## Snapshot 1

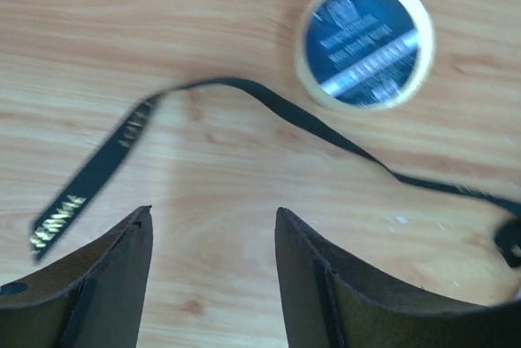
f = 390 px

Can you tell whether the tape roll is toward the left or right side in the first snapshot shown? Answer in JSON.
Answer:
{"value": "right"}
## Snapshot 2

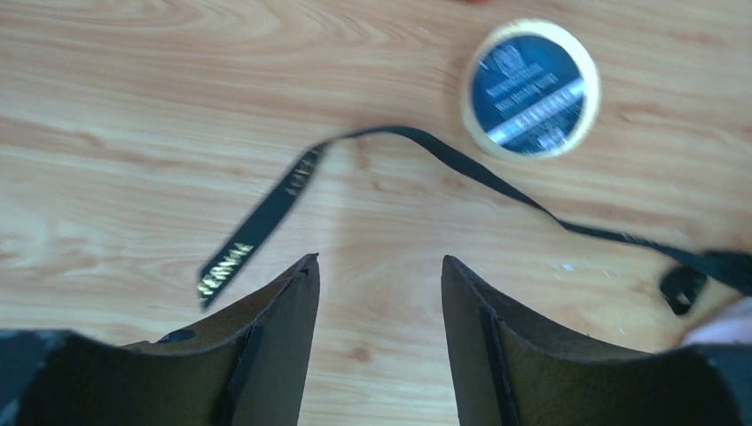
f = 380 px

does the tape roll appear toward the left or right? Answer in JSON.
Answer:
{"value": "right"}
